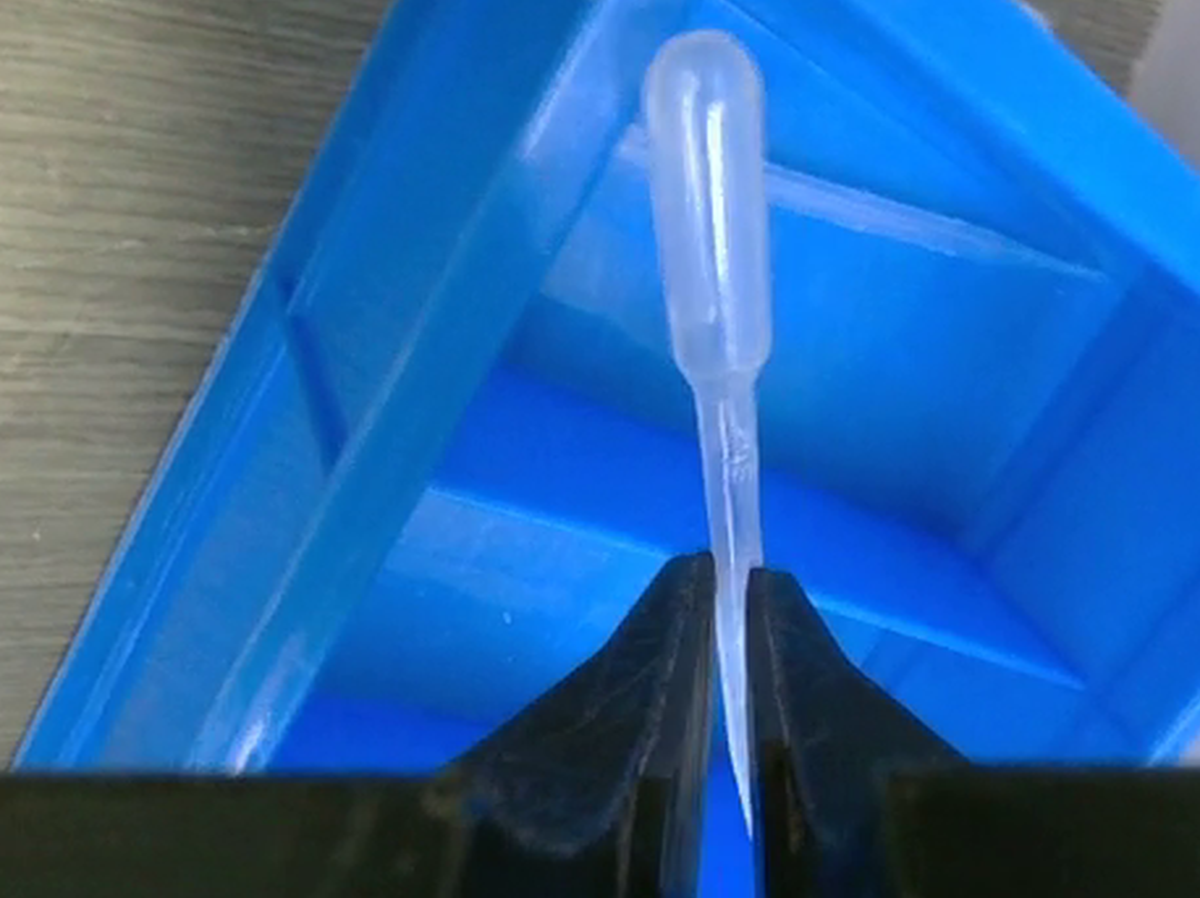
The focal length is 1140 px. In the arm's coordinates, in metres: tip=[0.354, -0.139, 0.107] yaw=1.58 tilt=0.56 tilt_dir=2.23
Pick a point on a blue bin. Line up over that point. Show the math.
Blue bin: at (1096, 428)
Where the gripper would land: (526, 322)
Offset right in the picture: about 0.134 m
Offset up in the picture: about -0.048 m
Picture right, in the arm's axes = (cos(yaw), sin(yaw)) = (cos(1.58), sin(1.58)) = (-0.009, 1.000)
Picture up, in the arm's axes = (-sin(yaw), cos(yaw)) = (-1.000, -0.009)
Move = offset right * picture right + offset up * picture up = 0.134 * (-0.009, 1.000) + (-0.048) * (-1.000, -0.009) = (0.047, 0.134) m
Target = tip + move = (0.354, -0.139) + (0.047, 0.134) = (0.401, -0.005) m
Distance to move = sqrt(0.047^2 + 0.134^2) = 0.142 m
Lined up to begin with (within 0.02 m)? 0.142 >= 0.02, so no
